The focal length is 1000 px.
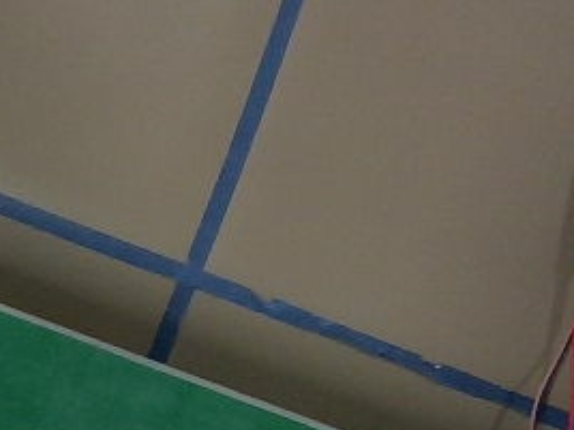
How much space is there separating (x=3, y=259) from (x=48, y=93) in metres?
0.084

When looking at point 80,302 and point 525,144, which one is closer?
point 80,302

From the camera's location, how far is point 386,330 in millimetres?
499

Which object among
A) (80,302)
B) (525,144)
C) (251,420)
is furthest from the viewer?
(525,144)

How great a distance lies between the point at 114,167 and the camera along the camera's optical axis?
0.485 m

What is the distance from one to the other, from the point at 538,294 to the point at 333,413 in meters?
0.117

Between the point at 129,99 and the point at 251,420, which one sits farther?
the point at 129,99

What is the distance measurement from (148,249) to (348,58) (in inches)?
5.30

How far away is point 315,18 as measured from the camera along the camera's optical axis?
1.651 ft

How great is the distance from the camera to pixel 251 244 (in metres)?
0.492

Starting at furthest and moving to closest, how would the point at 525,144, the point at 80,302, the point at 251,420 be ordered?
the point at 525,144 > the point at 80,302 > the point at 251,420

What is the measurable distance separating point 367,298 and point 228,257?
0.071 metres

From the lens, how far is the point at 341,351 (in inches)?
19.49

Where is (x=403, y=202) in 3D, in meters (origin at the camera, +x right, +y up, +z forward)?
(0.056, 0.006, 0.504)

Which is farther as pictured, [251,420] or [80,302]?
[80,302]

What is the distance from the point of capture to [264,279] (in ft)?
1.614

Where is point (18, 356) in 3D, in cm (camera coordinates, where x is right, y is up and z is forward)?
(-11.2, -5.9, 40.6)

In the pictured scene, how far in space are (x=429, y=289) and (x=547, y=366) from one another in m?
0.070

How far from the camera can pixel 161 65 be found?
1.611ft

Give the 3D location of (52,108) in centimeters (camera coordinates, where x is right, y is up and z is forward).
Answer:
(-11.4, 5.3, 48.2)

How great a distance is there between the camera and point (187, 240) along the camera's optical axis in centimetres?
48.8

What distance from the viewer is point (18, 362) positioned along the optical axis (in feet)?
1.331

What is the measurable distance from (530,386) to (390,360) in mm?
70
